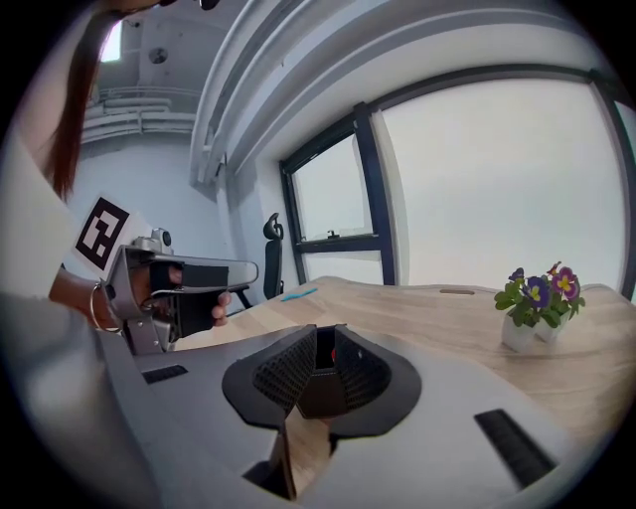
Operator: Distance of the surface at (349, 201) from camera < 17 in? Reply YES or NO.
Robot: NO
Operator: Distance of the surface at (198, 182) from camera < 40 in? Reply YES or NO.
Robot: NO
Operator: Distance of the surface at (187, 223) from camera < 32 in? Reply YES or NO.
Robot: NO
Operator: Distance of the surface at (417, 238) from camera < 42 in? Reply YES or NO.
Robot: YES
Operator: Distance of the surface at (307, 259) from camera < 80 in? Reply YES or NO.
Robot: YES
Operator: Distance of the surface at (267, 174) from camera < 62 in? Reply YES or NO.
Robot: YES
